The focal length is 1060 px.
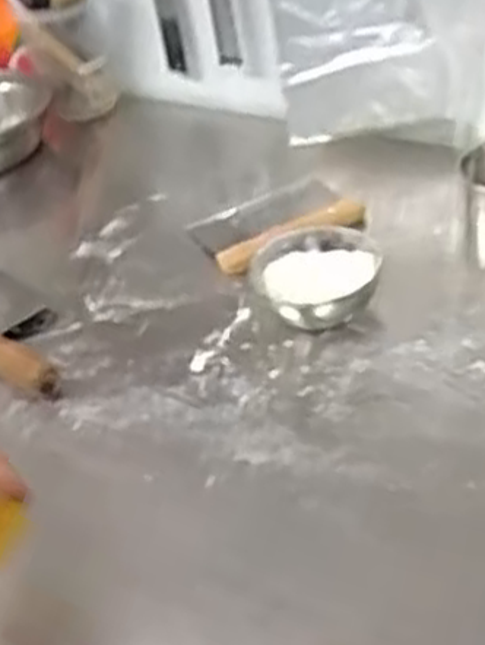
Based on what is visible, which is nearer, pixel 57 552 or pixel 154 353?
pixel 57 552

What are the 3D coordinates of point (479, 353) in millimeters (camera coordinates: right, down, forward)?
(193, 25, 851)

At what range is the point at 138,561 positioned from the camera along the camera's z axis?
0.744 metres

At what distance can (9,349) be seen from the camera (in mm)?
923

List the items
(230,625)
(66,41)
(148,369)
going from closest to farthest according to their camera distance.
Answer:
(230,625)
(148,369)
(66,41)

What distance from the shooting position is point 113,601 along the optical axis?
2.350ft

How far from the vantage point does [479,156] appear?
3.444 feet

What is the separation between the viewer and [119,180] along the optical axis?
1.302m

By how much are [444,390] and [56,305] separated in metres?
0.383

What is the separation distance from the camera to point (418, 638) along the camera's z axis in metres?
0.641

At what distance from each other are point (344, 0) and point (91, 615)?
24.17 inches

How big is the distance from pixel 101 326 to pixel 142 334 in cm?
3.9

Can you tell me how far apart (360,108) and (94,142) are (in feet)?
1.186

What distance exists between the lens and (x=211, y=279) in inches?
39.52

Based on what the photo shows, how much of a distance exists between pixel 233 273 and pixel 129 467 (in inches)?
9.52

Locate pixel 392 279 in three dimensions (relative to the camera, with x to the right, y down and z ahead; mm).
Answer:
(136, -39, 963)

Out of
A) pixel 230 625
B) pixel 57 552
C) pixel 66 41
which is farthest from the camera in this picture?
pixel 66 41

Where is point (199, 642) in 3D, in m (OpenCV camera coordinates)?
(-0.028, 0.205, 0.667)

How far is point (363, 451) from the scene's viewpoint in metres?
0.779

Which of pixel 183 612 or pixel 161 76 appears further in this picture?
pixel 161 76

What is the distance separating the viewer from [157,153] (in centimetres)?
124.4

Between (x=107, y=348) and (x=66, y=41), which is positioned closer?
(x=107, y=348)

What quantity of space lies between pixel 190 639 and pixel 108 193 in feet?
2.487
